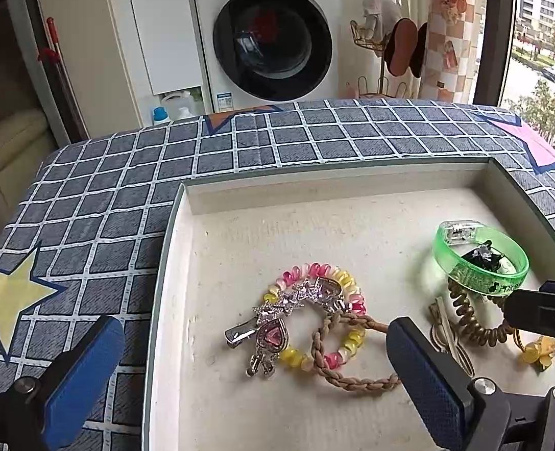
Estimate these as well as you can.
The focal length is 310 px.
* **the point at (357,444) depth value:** 12.8 centimeters.
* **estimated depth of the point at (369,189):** 25.9 centimeters.
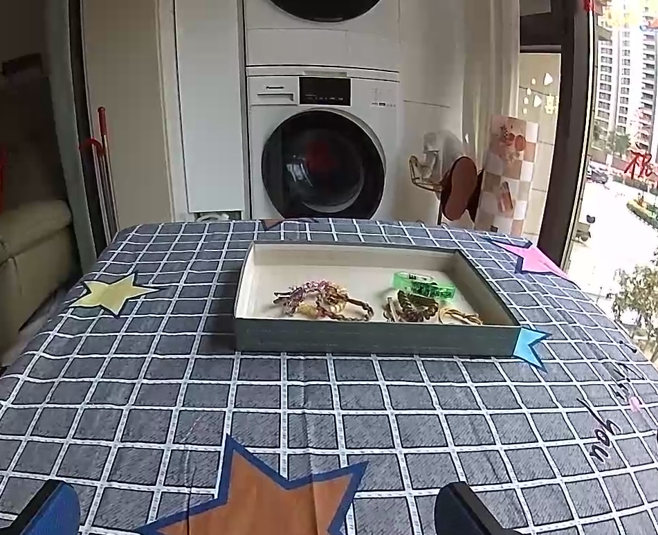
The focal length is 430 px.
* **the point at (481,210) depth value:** 138.6 centimeters.
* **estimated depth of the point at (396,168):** 171.0 centimeters.
